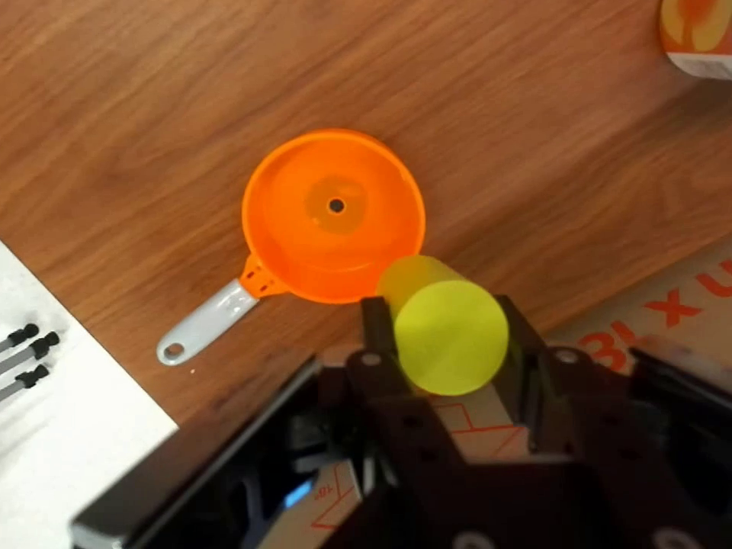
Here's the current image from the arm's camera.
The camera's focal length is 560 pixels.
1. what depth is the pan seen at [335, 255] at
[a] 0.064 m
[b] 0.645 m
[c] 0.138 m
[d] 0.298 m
[d] 0.298 m
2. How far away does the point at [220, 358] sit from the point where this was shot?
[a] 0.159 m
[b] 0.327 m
[b] 0.327 m
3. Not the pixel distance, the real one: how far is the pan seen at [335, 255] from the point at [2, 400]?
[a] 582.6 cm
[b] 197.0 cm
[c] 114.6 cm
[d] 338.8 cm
[c] 114.6 cm
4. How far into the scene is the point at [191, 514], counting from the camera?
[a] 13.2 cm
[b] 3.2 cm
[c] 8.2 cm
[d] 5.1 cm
[c] 8.2 cm
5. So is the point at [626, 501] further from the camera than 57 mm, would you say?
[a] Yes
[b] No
[a] Yes
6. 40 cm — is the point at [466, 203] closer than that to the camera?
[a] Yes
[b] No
[a] Yes
